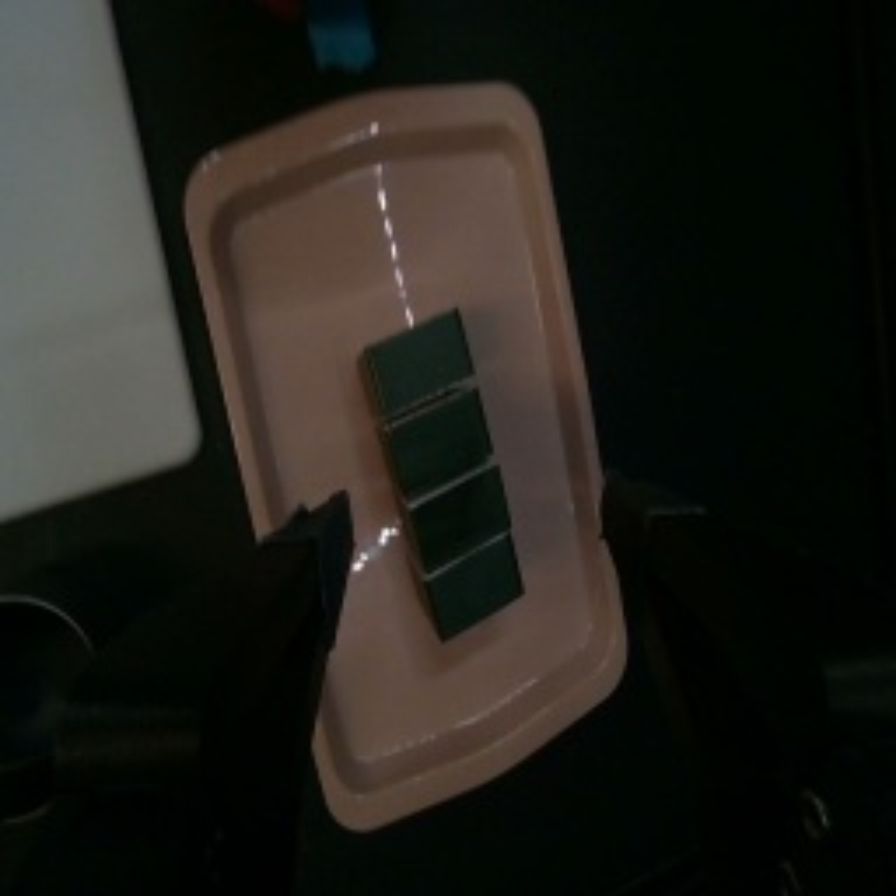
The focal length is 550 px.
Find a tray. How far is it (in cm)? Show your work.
Pixel: (320, 239)
Edge pixels: (245, 489), (590, 412)
Size in pixels = sqrt((590 - 245)^2 + (489 - 412)^2) = 353 px
Real size ≈ 15.2 cm
Depth = focal length * real size / size in pixels = 550 * 15.2 / 353 = 23.7 cm
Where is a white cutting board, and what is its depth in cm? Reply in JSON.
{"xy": [96, 386], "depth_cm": 20.2}
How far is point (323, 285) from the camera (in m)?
0.223
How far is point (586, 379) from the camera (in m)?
0.252
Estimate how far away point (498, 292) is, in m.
0.244
